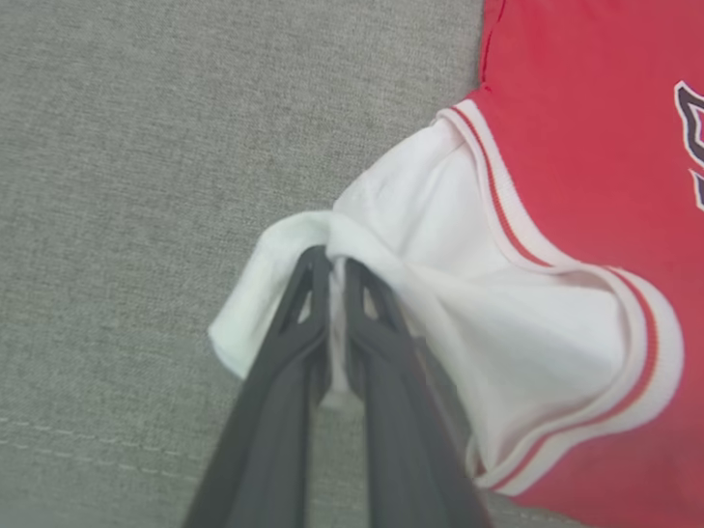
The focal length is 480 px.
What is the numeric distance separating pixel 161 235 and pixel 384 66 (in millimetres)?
108

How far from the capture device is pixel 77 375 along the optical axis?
0.140m

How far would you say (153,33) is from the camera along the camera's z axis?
17.7 cm

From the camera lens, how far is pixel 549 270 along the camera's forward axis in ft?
0.513

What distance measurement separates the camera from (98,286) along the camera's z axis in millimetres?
148

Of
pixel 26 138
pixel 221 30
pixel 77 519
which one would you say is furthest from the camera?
pixel 221 30

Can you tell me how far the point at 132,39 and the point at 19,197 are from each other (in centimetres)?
7.3

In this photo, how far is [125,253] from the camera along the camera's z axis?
0.498 feet

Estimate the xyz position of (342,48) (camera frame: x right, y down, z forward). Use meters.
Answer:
(-0.004, -0.088, 0.186)

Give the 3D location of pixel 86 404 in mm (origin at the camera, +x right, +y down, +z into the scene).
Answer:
(-75, 40, 137)

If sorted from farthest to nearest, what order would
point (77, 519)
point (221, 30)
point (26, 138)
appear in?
point (221, 30) > point (26, 138) > point (77, 519)

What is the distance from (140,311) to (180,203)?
0.037 meters

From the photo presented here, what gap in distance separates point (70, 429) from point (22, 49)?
5.38 inches

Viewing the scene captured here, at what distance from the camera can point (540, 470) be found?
0.143 metres

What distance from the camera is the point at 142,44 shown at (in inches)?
6.90

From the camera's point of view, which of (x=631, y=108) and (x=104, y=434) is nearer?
(x=104, y=434)

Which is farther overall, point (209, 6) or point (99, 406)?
point (209, 6)

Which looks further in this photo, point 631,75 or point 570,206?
point 631,75

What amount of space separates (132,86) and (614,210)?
18.4 cm

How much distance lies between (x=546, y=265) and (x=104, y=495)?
0.149 metres

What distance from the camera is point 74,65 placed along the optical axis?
0.169m

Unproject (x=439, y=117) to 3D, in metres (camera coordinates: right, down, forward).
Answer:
(0.033, -0.056, 0.175)

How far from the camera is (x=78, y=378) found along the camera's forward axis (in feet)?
0.457
